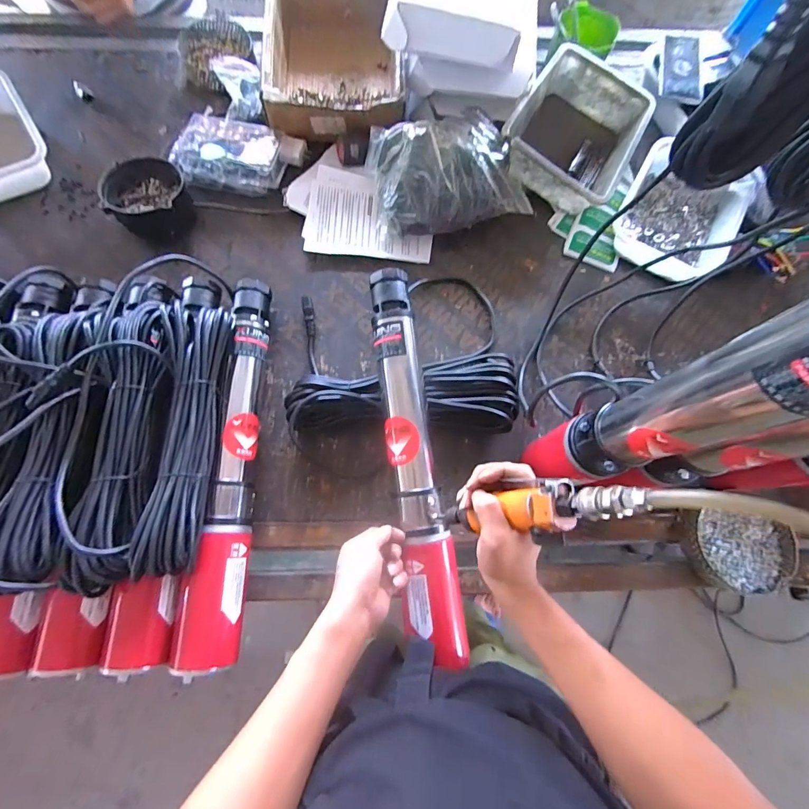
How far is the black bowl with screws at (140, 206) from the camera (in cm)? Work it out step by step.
Edges: (99, 200), (193, 200)
Actual size ≈ 15.8 cm
Apparent size = 193 − 99 = 94 px
Focal length ≈ 420 px
Distance = focal length × actual size / apparent size = 420 × 15.8 / 94 = 70.6 cm
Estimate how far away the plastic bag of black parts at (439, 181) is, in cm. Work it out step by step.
Edges: (376, 189), (510, 158)
Actual size ≈ 23.4 cm
Apparent size = √((510 − 376)² + (189 − 158)²) = 138 px
Distance = focal length × actual size / apparent size = 420 × 23.4 / 138 = 71.2 cm
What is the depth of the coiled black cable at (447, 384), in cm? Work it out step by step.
Edges: (284, 398), (517, 395)
Actual size ≈ 35.9 cm
Apparent size = √((517 − 284)² + (398 − 395)²) = 233 px
Distance = focal length × actual size / apparent size = 420 × 35.9 / 233 = 64.7 cm
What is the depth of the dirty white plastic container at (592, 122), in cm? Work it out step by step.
Edges: (617, 72), (534, 193)
Actual size ≈ 26.5 cm
Apparent size = √((617 − 534)² + (193 − 72)²) = 147 px
Distance = focal length × actual size / apparent size = 420 × 26.5 / 147 = 75.7 cm
